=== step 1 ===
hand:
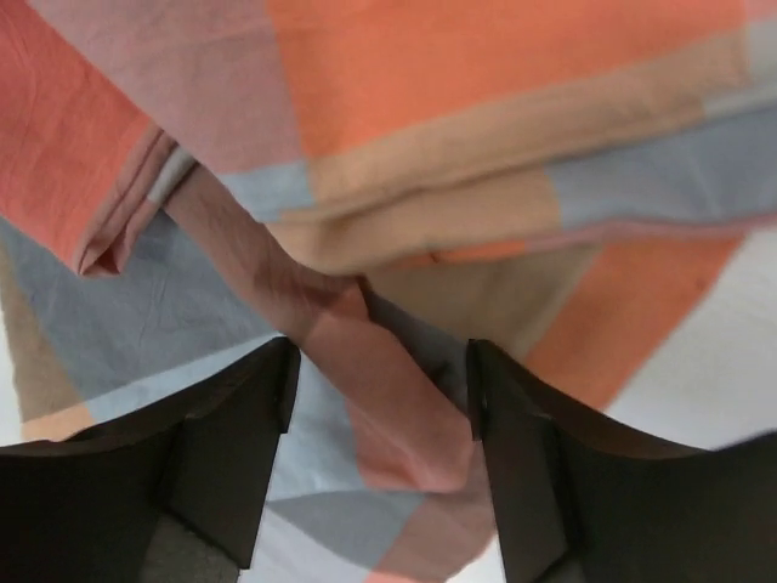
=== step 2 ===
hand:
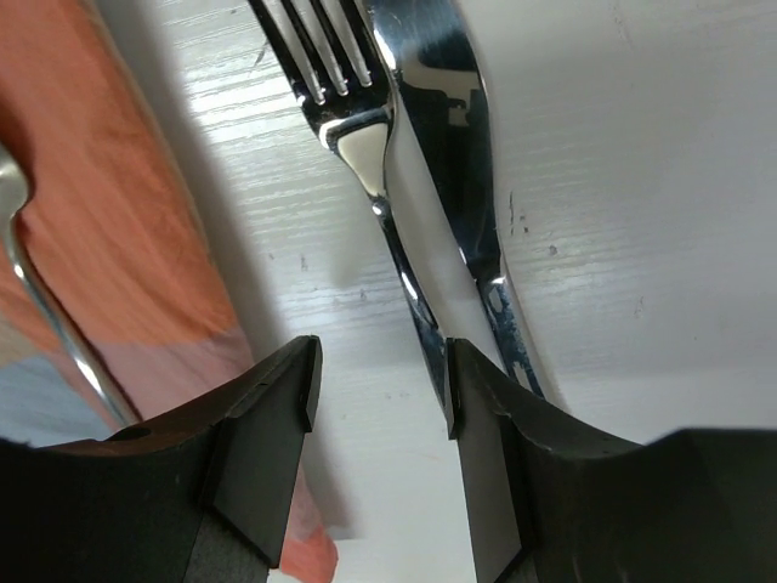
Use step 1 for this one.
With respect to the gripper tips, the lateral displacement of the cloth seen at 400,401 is 0.007 metres to the right.
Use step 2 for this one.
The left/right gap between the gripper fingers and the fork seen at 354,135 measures 0.008 metres to the left.
